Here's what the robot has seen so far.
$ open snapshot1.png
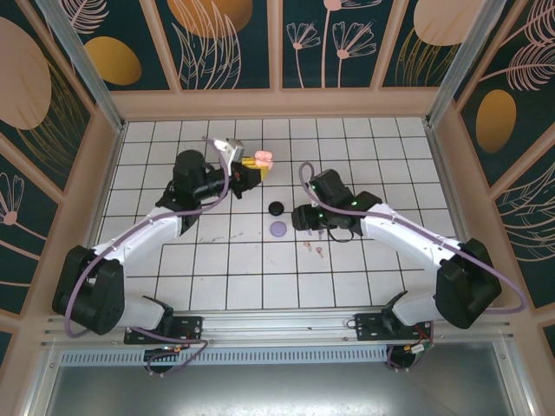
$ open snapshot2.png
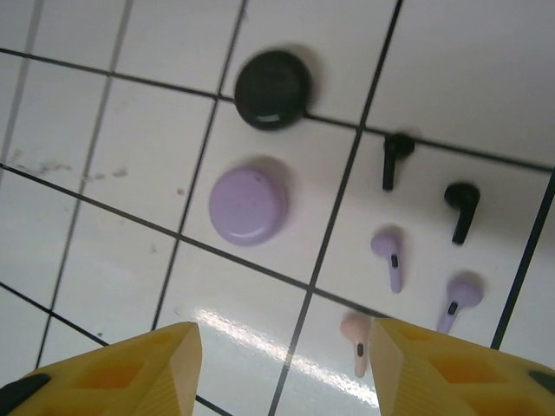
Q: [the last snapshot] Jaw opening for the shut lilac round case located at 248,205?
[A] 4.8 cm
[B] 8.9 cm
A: [A] 4.8 cm
